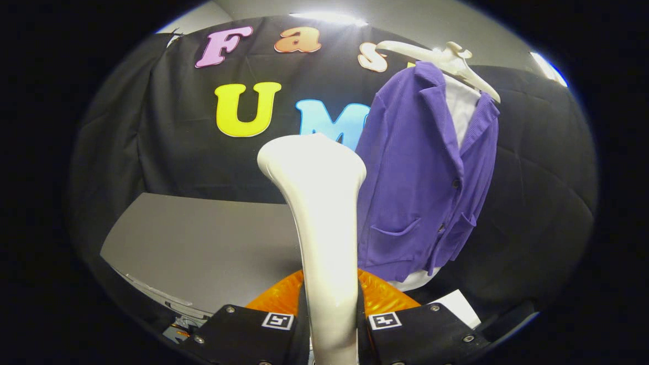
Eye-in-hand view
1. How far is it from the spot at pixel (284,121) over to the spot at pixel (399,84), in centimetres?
Approximately 60.2 cm
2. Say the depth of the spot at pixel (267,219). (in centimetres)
Approximately 38.3 cm
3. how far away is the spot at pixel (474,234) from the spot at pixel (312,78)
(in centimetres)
Approximately 119.7 cm
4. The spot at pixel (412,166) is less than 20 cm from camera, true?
No
